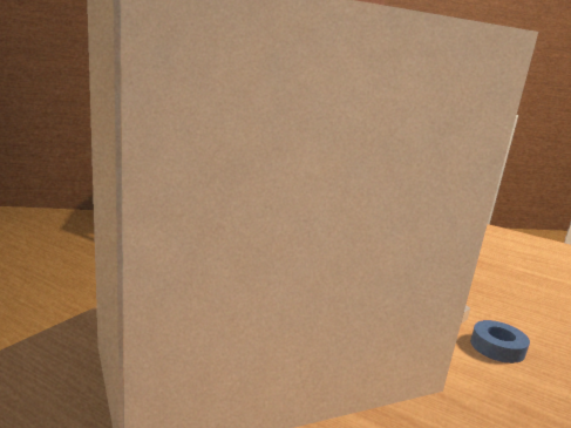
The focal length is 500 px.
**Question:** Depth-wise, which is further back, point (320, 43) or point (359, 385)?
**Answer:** Point (359, 385).

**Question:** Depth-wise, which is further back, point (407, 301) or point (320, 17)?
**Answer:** Point (407, 301).

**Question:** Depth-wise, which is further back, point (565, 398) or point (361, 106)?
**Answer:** Point (565, 398).

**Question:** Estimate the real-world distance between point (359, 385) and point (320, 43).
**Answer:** Roughly 28.9 cm.

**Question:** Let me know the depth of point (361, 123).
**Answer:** Roughly 35.2 cm.

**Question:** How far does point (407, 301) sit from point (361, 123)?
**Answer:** Roughly 16.8 cm.

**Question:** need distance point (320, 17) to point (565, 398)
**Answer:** Roughly 45.1 cm.

